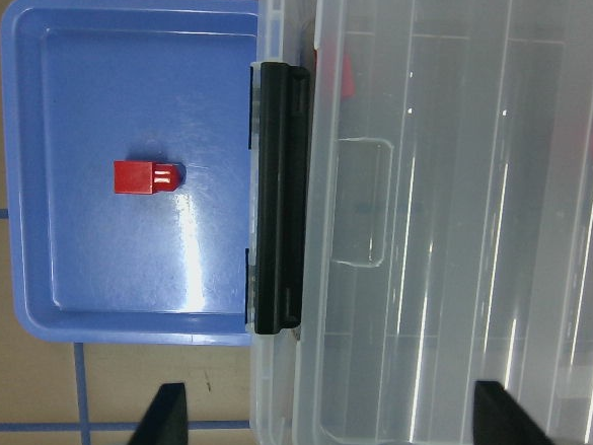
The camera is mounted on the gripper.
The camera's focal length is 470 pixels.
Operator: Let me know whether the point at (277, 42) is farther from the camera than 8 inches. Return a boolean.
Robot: True
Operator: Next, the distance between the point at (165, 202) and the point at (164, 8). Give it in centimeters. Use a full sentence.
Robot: The 3D distance between the point at (165, 202) and the point at (164, 8) comes to 18.1 centimeters.
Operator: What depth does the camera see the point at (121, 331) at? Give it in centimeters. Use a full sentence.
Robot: The point at (121, 331) has a depth from the camera of 46.6 centimeters.
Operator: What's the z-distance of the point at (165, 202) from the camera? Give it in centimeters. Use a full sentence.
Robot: Along the camera's viewing axis, the point at (165, 202) is 47.2 centimeters out.
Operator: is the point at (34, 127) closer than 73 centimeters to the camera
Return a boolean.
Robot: True
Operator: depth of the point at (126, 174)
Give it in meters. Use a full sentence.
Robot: The camera is separated from the point at (126, 174) by 0.436 meters.
